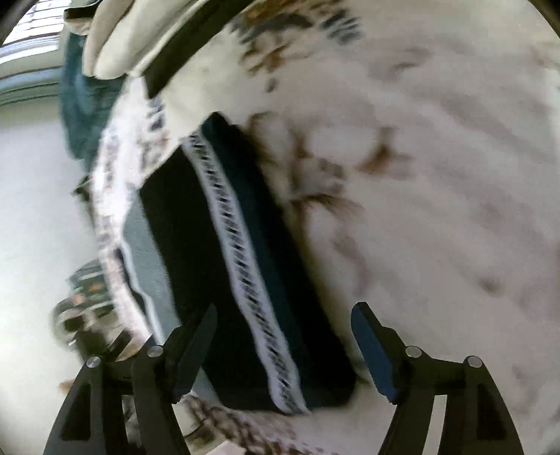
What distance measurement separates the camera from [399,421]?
38mm

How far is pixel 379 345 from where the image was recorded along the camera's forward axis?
0.071 metres

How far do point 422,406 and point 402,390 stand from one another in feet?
0.034

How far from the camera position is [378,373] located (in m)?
0.067

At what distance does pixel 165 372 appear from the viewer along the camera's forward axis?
58mm

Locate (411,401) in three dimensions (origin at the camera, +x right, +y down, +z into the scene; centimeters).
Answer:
(3.7, 4.8, 4.3)

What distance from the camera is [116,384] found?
0.168 feet

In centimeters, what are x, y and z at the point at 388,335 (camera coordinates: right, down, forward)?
(4.2, 4.1, 7.4)

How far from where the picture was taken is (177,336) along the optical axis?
7.7cm

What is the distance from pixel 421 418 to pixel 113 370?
10.1 cm

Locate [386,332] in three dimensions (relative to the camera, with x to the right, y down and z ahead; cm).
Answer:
(4.1, 4.0, 7.6)

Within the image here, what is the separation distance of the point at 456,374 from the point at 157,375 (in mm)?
102

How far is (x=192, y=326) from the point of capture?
3.37 inches

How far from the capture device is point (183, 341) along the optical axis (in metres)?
0.074

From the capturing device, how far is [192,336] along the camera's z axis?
8.0cm
